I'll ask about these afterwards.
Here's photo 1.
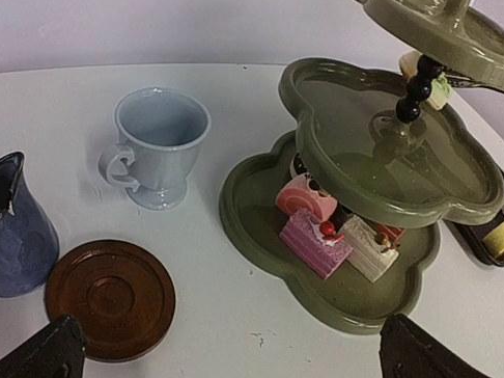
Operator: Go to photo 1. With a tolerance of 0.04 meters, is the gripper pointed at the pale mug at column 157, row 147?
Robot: no
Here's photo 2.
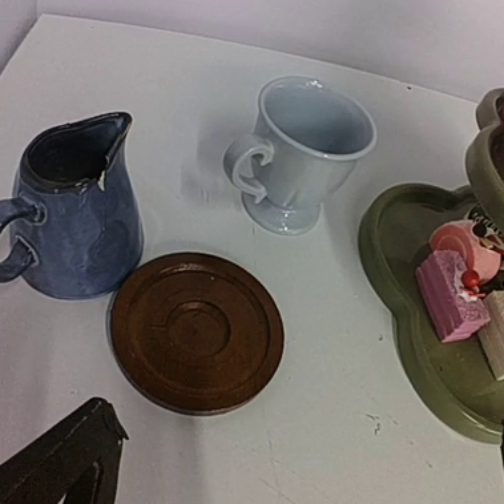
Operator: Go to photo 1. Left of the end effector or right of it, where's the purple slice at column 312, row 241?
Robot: From what I can see, right.
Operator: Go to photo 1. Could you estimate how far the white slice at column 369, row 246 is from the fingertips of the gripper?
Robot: Close to 0.277 meters.
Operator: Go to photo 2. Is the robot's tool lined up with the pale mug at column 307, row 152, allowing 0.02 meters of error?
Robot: yes
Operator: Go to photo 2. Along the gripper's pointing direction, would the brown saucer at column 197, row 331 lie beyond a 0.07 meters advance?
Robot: yes
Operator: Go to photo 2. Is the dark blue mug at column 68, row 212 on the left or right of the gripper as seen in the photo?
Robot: Confirmed: left.
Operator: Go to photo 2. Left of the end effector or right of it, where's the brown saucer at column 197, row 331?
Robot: Hmm, left.
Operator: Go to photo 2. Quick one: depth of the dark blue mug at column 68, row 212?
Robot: Estimated at 0.217 meters.
